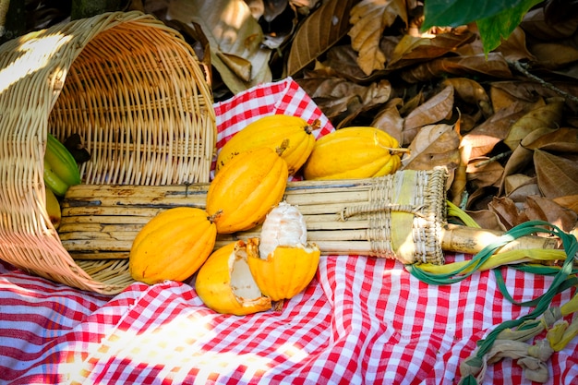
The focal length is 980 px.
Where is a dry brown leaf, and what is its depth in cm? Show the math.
Pixel: (459, 67)
Edge pixels: (401, 73), (507, 64)
Apparent size = √((507 - 401)² + (73 - 64)²) = 106 px
Actual size ≈ 18.0 cm
Distance = focal length · actual size / apparent size = 980 · 18.0 / 106 = 166.4 cm
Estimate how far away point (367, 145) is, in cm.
147.6
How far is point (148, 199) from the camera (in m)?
1.50
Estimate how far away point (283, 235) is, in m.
1.34
